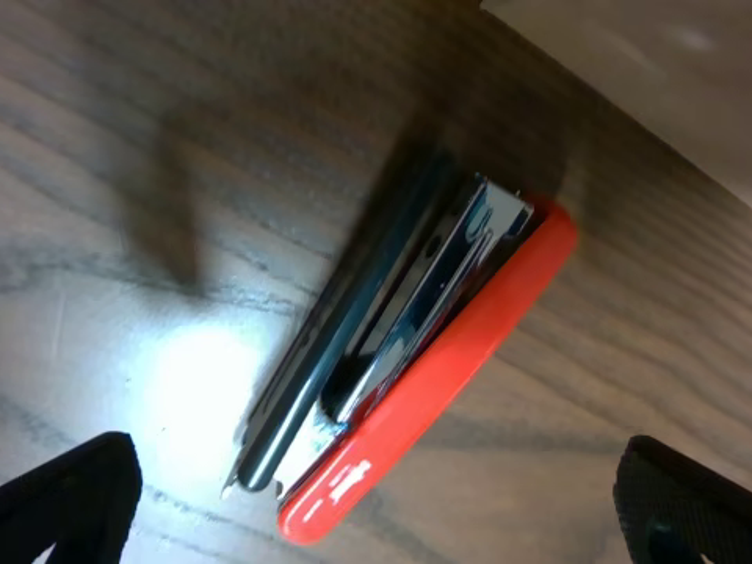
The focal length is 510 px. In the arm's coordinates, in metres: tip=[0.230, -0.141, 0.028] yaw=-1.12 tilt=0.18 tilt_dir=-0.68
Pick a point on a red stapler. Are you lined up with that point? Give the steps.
Red stapler: at (417, 314)
Going straight down, the gripper lands at: (353, 391)
Error right in the picture ≈ 0.014 m
Error up in the picture ≈ 0.019 m
Picture right, in the arm's axes = (cos(yaw), sin(yaw)) = (cos(-1.12), sin(-1.12)) = (0.436, -0.900)
Picture up, in the arm's axes = (-sin(yaw), cos(yaw)) = (0.900, 0.436)
Move = error right · picture right + error up · picture up = 0.014 · (0.436, -0.900) + 0.019 · (0.900, 0.436) = (0.023, -0.004) m
Target = tip + move = (0.230, -0.141) + (0.023, -0.004) = (0.253, -0.145) m
Length of the move = √(0.023² + (-0.004)²) = 0.023 m
Lined up (within 0.02 m)? 0.023 ≥ 0.02, so no
